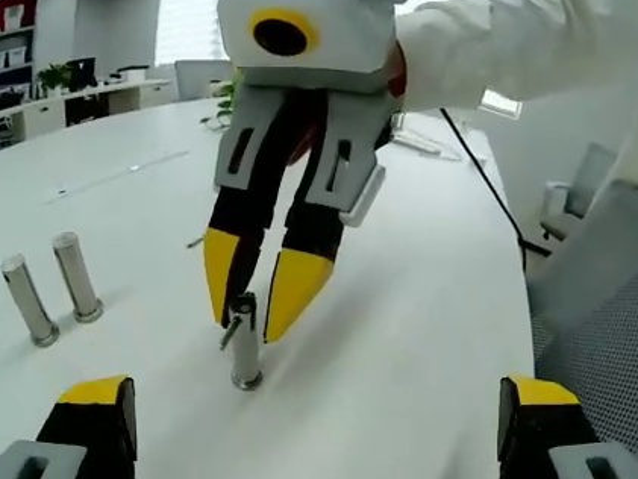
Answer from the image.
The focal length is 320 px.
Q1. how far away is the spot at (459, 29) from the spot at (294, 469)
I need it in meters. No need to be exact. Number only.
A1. 0.29

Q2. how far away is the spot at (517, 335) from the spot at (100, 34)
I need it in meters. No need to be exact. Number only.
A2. 5.94

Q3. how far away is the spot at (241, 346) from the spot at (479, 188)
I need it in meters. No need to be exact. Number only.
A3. 0.60

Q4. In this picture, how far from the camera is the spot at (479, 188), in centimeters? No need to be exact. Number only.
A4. 60

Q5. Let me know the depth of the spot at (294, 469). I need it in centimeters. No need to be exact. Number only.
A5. 13

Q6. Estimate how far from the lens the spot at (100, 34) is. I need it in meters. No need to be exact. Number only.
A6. 3.48

